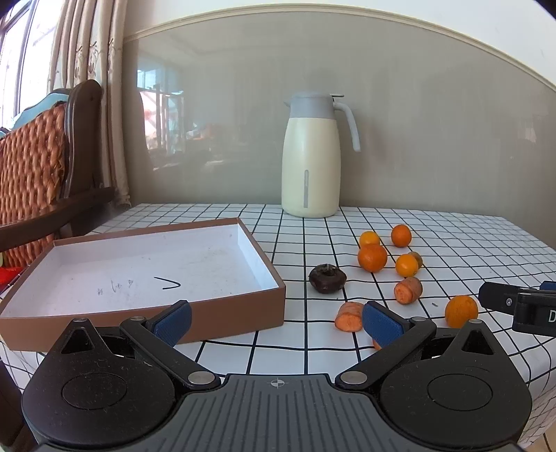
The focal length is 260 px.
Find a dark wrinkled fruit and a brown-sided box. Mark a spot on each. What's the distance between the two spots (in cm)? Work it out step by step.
Dark wrinkled fruit: pixel (327, 278), depth ≈ 28.9 cm
Brown-sided box: pixel (108, 278), depth ≈ 30.2 cm
Offset in the image plane ≈ 28.9 cm
Depth offset = 30.2 - 28.9 = 1.3 cm
Total distance = √(offset in the image plane² + depth offset²) = √(28.9² + 1.3²) = 28.9 cm
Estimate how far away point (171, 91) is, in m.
0.588
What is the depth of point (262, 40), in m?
0.522
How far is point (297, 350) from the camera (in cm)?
21.5
